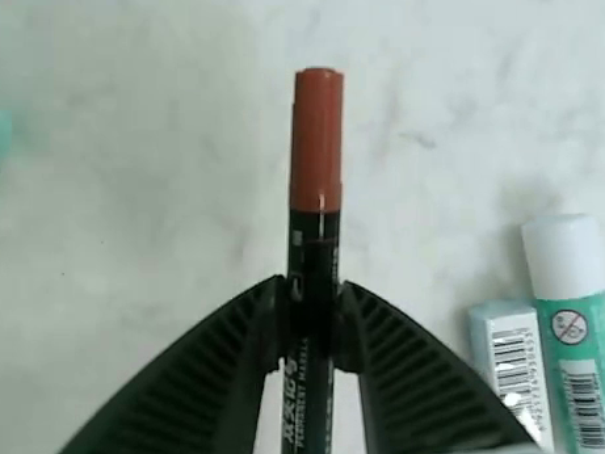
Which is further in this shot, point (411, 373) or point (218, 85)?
point (218, 85)

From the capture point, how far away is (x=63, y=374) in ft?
0.594

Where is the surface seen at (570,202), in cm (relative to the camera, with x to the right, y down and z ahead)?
(8.3, -0.8, 17.9)

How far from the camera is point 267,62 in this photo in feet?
0.581

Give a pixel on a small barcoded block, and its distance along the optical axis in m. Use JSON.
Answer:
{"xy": [513, 353], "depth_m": 0.176}

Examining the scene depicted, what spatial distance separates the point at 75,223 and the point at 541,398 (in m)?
0.150

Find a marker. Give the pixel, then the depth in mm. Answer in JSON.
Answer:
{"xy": [315, 150], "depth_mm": 122}

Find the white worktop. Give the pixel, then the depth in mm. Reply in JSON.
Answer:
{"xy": [143, 97], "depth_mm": 178}

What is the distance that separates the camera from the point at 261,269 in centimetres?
18.1

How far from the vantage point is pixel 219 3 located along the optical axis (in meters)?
0.176

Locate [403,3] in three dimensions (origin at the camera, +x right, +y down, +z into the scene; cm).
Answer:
(3.0, -6.7, 17.5)

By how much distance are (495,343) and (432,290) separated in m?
0.024

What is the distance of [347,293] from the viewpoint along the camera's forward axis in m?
0.128

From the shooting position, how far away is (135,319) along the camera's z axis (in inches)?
7.14

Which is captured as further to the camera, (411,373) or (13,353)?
(13,353)

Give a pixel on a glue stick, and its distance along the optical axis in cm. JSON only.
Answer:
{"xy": [574, 333], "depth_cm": 17.5}

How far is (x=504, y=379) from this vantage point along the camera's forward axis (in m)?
0.177

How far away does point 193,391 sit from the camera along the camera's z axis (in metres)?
0.099

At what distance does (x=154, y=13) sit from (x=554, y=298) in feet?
0.478

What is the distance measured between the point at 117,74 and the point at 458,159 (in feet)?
0.345
